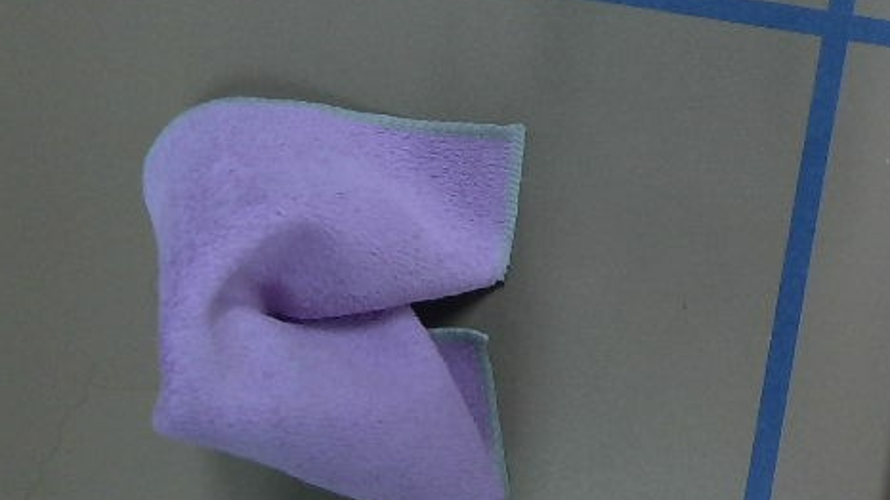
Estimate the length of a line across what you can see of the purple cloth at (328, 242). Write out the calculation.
Actual size ~ 13.7 cm
Endpoints: (317, 486), (335, 110)
Size in the image = sqrt((335 - 317)**2 + (486 - 110)**2) = 376 px
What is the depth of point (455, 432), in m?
0.311
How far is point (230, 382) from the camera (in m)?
0.250
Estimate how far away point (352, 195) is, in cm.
29.8
